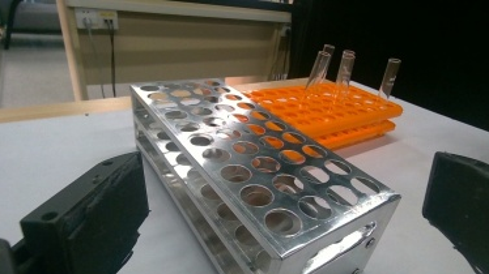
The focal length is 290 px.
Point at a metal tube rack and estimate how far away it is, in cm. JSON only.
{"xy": [286, 212], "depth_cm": 15.0}
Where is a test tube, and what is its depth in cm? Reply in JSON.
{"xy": [348, 55], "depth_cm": 35.0}
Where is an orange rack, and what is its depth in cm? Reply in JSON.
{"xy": [340, 123], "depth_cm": 34.4}
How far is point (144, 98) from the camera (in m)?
0.26
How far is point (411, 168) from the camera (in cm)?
36.6
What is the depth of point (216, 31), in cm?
165.7
